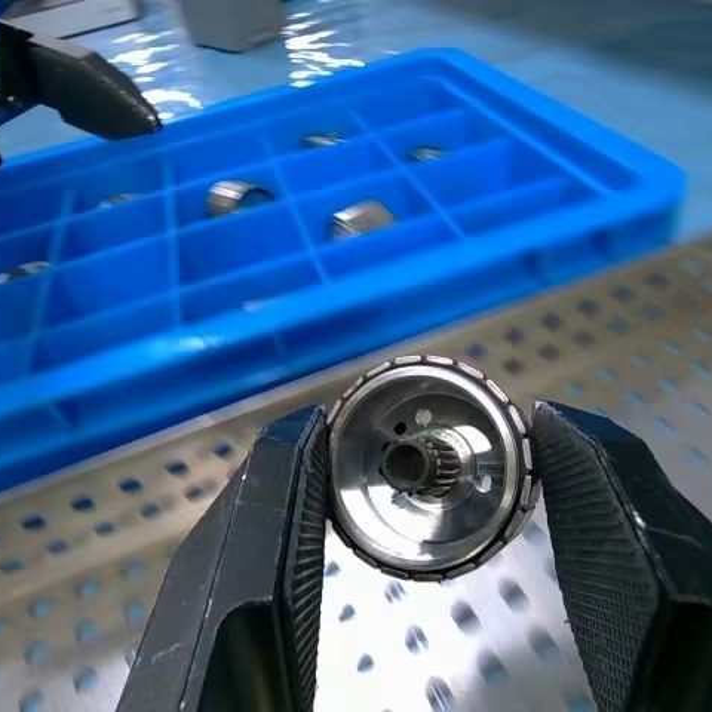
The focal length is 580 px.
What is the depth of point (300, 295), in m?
0.178
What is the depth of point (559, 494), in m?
0.092
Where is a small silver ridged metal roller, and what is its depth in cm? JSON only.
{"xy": [433, 485], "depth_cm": 9.8}
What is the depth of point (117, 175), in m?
0.332
